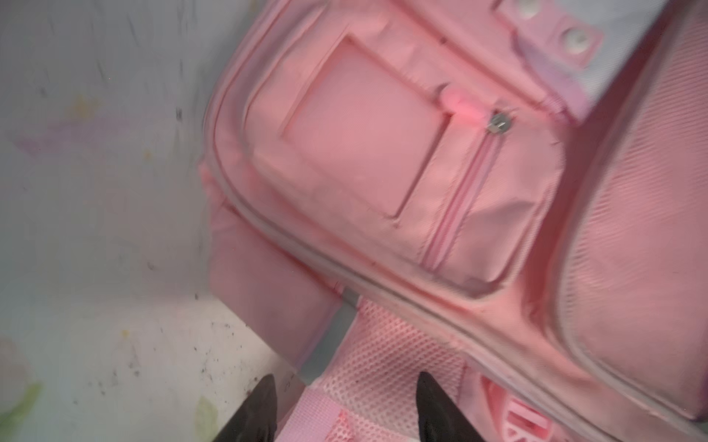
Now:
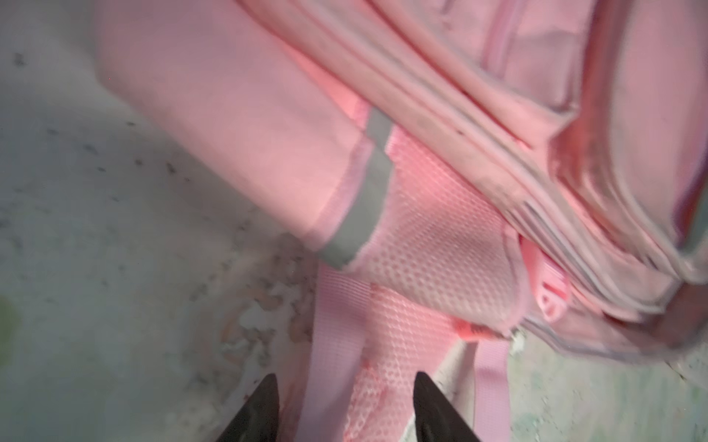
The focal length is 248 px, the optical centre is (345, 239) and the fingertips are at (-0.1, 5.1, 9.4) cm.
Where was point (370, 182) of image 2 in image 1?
[334, 328]
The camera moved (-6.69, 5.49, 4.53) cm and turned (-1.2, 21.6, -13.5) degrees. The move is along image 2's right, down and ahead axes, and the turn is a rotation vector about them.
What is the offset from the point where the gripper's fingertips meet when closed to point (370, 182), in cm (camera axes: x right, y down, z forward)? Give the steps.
In image 1: (334, 328)
Lens distortion: small
With the camera's turn undone = (334, 328) rotated by (1.2, -21.6, 13.5) degrees = (212, 314)
Disparity in x = 212 - 370 = -158 px
Pixels from centre = 212 - 345 = -133 px
Depth = (focal length × move right - pixels from centre × move ahead) / disparity = (248 × (-6.69) - (-133) × 4.53) / (-158) = (-1659.12 - (-602.49)) / (-158) = -1056.63 / (-158) = 6.7 cm
Right of the camera = (x - centre x) × depth / focal length = (370 - 345) × 6.7 / 248 = 0.7 cm
Down from the camera = (y - centre y) × depth / focal length = (182 - 239) × 6.7 / 248 = -1.5 cm
Offset = (right, down, depth) - fingertips = (0.7, -1.5, 6.7) - (-0.1, 5.1, 9.4) = (0.8, -6.6, -2.7) cm
Would the fingertips close on that exact spot? no
